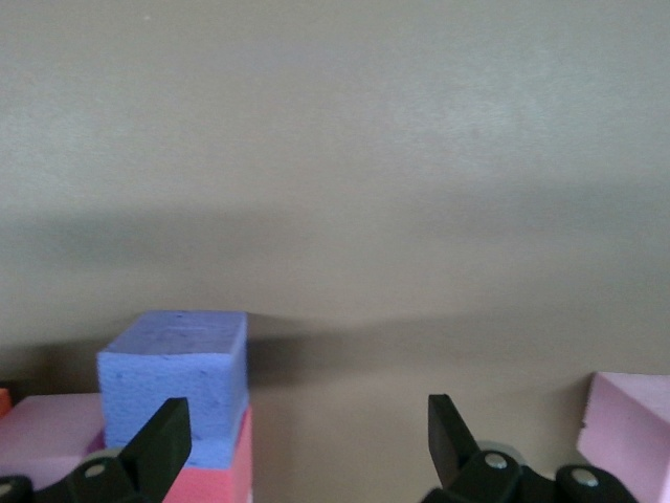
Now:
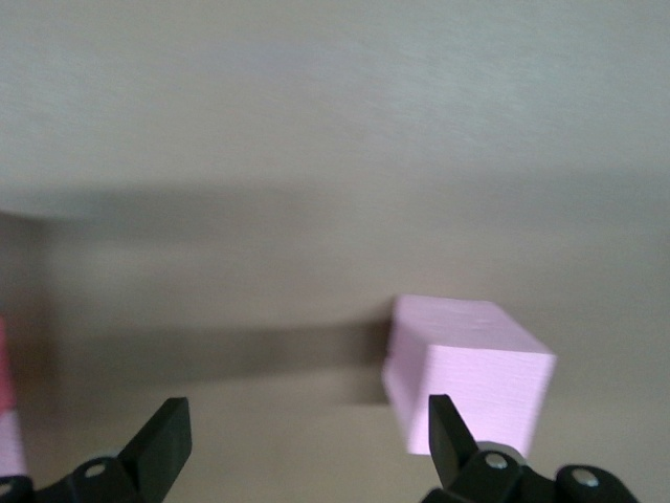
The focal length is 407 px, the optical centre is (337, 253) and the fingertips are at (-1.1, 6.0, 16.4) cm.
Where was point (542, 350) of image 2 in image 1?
out of view
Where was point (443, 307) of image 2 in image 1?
[647, 385]
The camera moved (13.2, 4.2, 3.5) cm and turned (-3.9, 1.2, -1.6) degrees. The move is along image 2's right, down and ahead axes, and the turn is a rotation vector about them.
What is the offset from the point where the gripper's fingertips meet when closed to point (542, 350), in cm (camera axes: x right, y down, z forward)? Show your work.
Same point in image 1: out of view, so can't triangulate
Estimated depth ≈ 18.8 cm
Right of the camera = (x - centre x) * depth / focal length = (542 - 337) * 18.8 / 407 = 9.5 cm
Down from the camera = (y - centre y) * depth / focal length = (350 - 253) * 18.8 / 407 = 4.5 cm
Offset = (right, down, depth) - fingertips = (9.5, 4.5, 18.8) - (-1.1, 6.0, 16.4) = (10.6, -1.5, 2.4) cm
If I closed now, would that point be between the fingertips? no
